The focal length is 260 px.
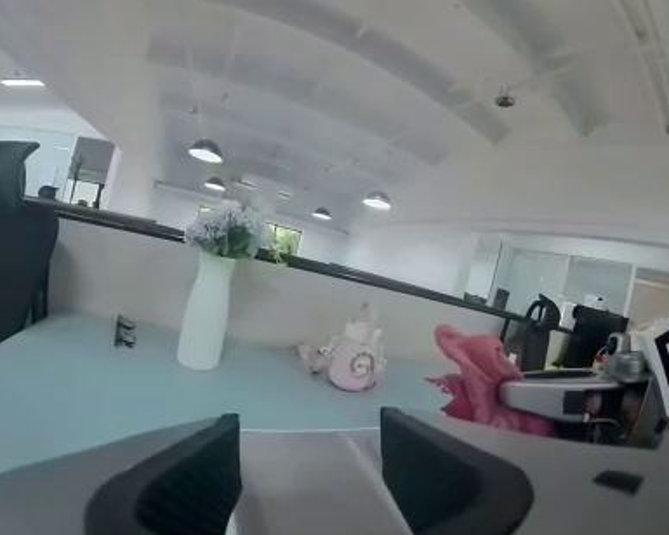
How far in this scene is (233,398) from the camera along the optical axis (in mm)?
415

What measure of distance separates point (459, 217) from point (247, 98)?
4.054 metres

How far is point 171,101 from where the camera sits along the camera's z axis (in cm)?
385.6

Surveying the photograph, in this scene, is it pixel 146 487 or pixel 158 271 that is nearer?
pixel 146 487

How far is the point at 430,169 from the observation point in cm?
492.6

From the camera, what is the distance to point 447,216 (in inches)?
174.41

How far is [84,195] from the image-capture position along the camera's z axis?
3421mm

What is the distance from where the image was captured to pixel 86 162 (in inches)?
132.13

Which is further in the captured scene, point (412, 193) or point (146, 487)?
point (412, 193)

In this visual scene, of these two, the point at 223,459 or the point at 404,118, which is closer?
the point at 223,459

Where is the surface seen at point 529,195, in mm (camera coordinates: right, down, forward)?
(2717, -1010, 3220)

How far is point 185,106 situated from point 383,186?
4330 millimetres

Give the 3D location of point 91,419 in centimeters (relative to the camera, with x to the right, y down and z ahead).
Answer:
(-32.0, 20.4, 23.2)

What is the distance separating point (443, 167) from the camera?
4.648 m

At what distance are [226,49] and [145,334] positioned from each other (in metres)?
4.146

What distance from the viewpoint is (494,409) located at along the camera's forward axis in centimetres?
20.6

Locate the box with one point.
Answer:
(315, 534)

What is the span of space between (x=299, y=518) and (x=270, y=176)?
6.439 metres
